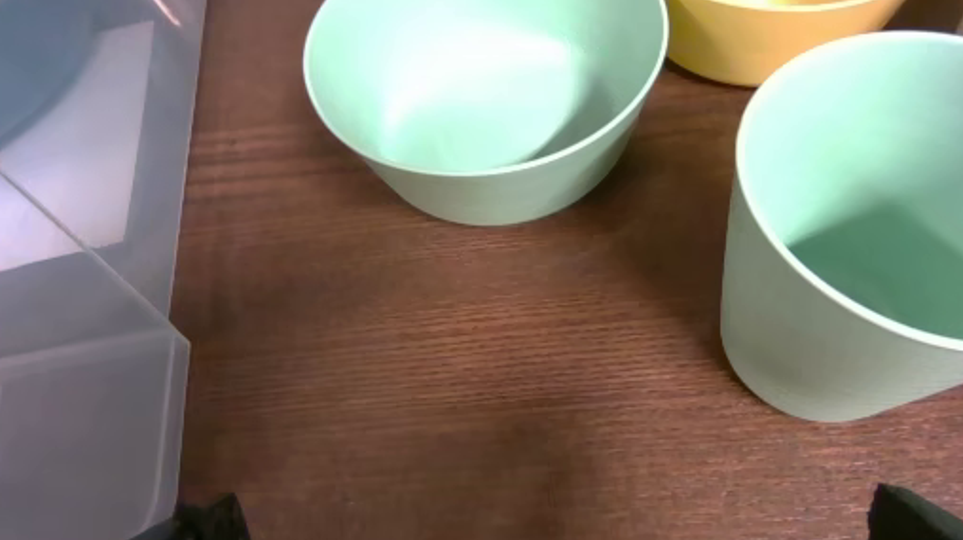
**Question:** Is the container at (69, 247) sitting left or right of the green cup at (482, 63) in the photo?
**Answer:** left

**Question:** With the camera as the reference point, is the green cup at (482, 63) farther or closer than the container at (69, 247)?
**Answer:** farther

**Question:** If the green cup at (482, 63) were slid to the container at (69, 247), which way would it move in the image, down or up?
**Answer:** down

